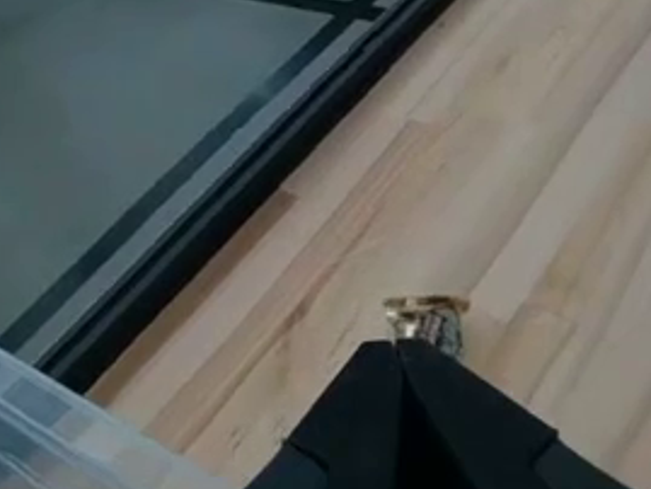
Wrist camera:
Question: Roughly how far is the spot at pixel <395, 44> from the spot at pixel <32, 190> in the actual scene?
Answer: 1.67 meters

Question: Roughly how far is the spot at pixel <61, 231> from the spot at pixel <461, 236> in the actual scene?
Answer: 1.59 meters

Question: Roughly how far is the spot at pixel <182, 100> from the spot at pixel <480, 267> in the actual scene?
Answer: 1.81 meters

